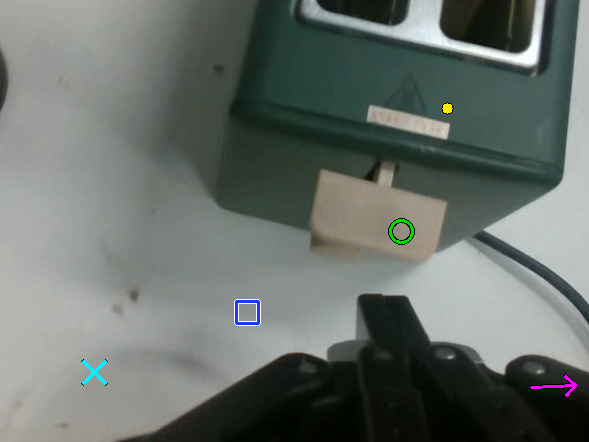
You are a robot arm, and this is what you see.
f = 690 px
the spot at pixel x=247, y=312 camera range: 38.8 cm.
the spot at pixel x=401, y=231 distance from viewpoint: 26.0 cm.
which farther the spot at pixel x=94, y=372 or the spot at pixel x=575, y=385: The spot at pixel x=94, y=372.
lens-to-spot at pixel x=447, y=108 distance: 25.5 cm.
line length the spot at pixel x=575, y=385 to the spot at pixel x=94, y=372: 29.0 cm.
